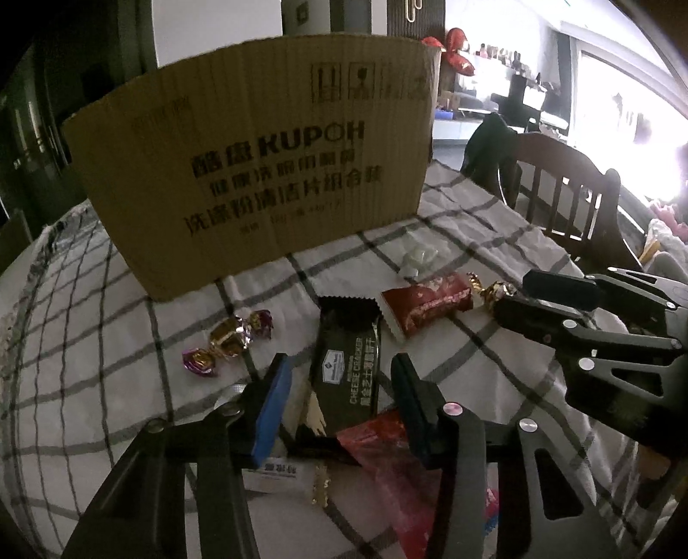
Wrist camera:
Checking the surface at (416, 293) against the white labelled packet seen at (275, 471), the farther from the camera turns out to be the surface at (416, 293).
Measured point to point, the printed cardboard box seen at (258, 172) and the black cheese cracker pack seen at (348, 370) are 118 mm apart.
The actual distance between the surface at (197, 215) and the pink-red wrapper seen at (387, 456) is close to 157 mm.
